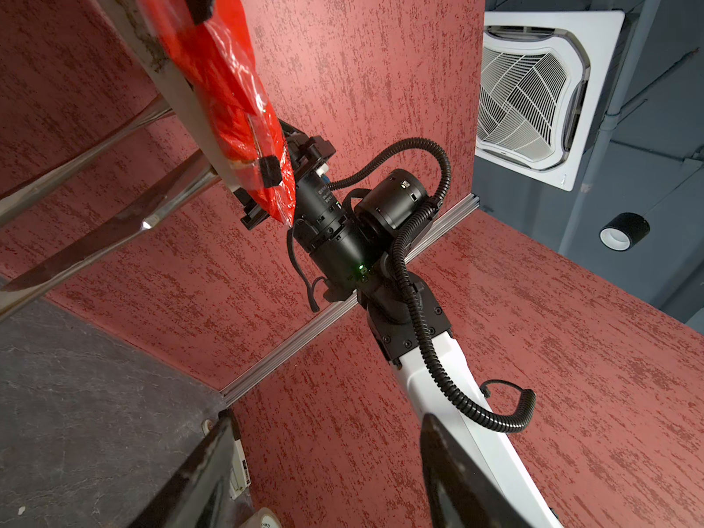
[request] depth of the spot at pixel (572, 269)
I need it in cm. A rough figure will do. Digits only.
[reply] 79
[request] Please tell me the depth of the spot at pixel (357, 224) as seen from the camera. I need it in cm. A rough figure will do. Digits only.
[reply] 30
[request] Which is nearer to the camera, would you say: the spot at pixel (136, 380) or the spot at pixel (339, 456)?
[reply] spot at pixel (136, 380)
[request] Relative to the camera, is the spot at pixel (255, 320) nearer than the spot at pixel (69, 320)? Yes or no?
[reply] no
